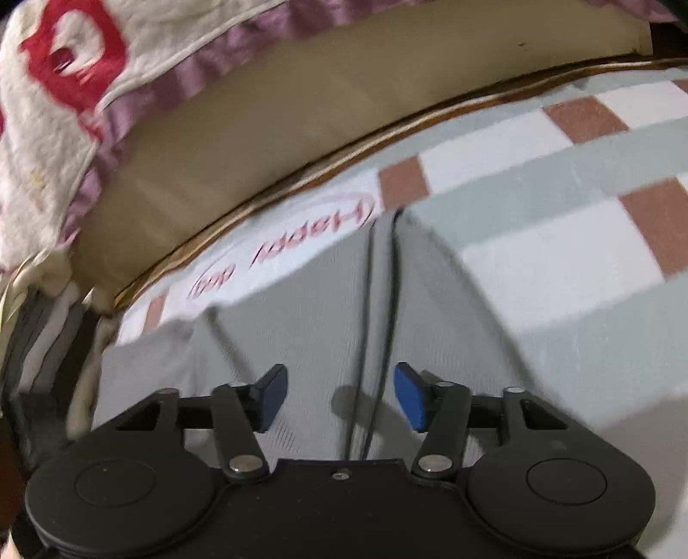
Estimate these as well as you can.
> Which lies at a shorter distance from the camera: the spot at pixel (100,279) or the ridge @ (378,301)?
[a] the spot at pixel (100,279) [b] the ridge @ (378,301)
b
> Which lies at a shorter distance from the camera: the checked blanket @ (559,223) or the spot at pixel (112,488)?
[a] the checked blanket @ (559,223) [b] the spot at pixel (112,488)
b
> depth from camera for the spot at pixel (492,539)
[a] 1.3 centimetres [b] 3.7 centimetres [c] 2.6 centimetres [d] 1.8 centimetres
b
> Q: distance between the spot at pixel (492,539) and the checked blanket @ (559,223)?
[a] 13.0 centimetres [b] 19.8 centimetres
b
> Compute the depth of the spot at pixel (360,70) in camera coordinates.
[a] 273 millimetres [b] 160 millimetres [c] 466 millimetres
a
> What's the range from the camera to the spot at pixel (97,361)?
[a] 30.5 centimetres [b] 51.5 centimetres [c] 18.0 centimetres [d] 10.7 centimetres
b
